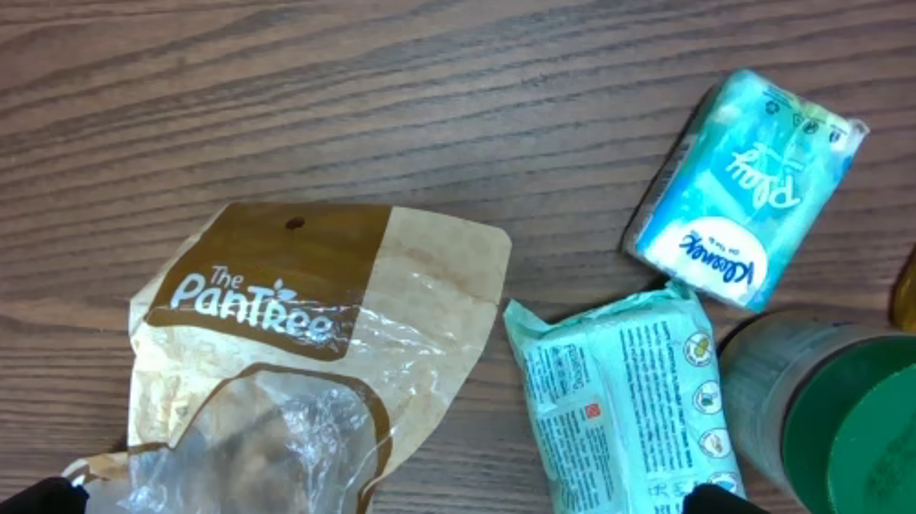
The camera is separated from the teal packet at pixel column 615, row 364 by 8.7 in.
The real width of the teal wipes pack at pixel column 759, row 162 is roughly 2.1 in.
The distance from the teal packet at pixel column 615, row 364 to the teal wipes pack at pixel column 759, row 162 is 3.4 in.
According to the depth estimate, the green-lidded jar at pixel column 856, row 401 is 6.4 in from the camera.
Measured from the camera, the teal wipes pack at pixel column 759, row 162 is 8.2 in away.
